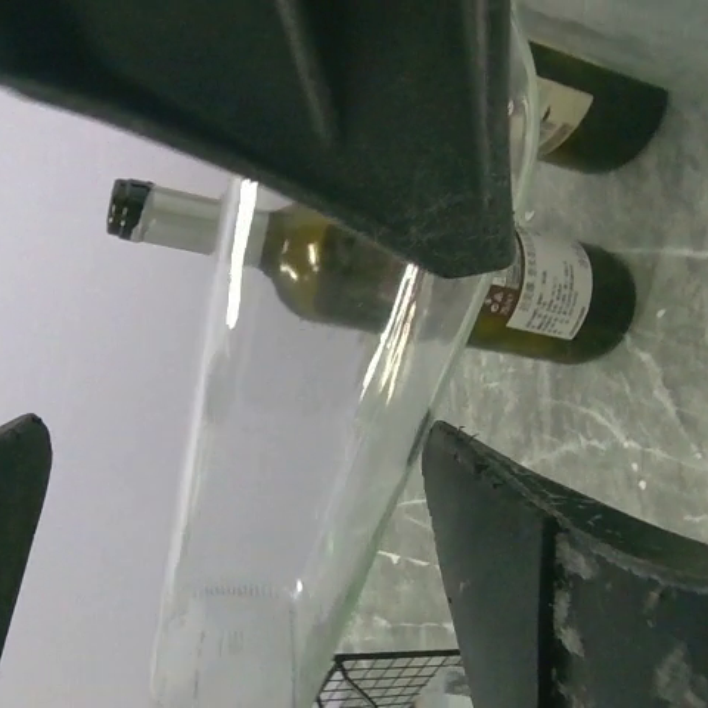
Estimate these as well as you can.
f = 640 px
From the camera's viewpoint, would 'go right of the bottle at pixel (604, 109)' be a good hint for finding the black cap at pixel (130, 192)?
No.
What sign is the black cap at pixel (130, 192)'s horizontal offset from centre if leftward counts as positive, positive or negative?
Positive.
